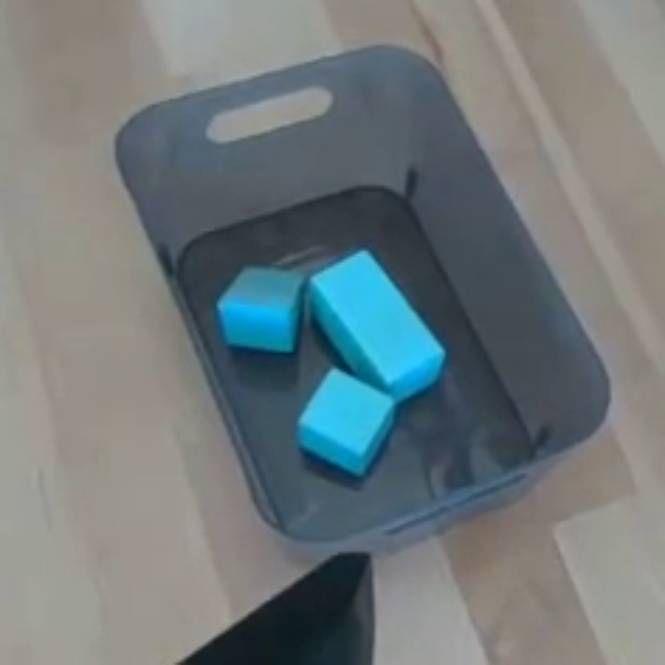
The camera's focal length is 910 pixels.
How wide is the small teal block at column 347, row 421, for grasping purposes? Tell me briefly.
Answer: Roughly 3.4 cm.
Find the depth of the small teal block at column 347, row 421. Answer in a sentence.
Answer: I'd say 38.2 cm.
